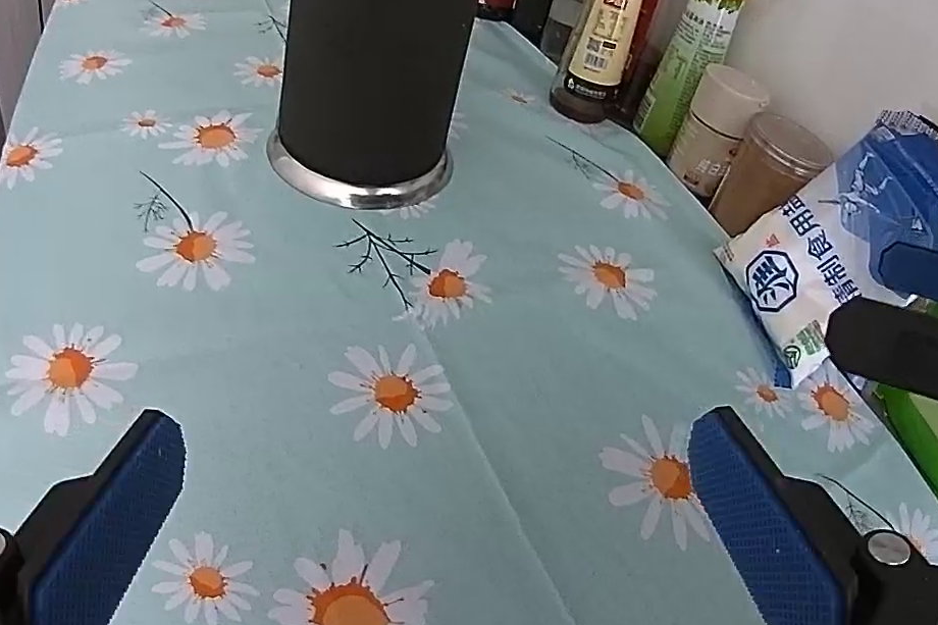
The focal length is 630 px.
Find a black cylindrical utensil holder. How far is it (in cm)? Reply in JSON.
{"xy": [376, 48], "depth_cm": 31.1}
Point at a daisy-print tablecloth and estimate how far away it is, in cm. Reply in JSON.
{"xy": [334, 332], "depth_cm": 29.2}
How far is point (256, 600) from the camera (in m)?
0.190
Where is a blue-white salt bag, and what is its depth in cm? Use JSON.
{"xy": [856, 230], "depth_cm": 32.0}
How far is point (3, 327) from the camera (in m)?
0.246
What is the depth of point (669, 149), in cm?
46.9
